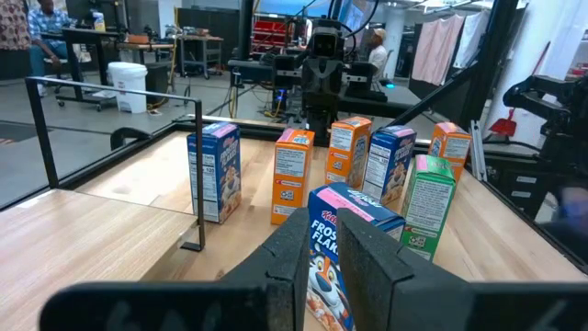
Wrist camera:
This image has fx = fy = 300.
The small orange cardboard cereal box at (352, 129) is the target; the vertical direction the green cereal box at (432, 183) needs to travel in the image is up.
Since the blue cereal box at (221, 155) won't move, the green cereal box at (432, 183) must go to the left in the image to meet it.
from the camera's view, the blue cereal box at (221, 155) is, relative to the small orange cardboard cereal box at (352, 129), on the left.
the depth move for the small orange cardboard cereal box at (352, 129) to reach the green cereal box at (432, 183), relative to the camera, is closer
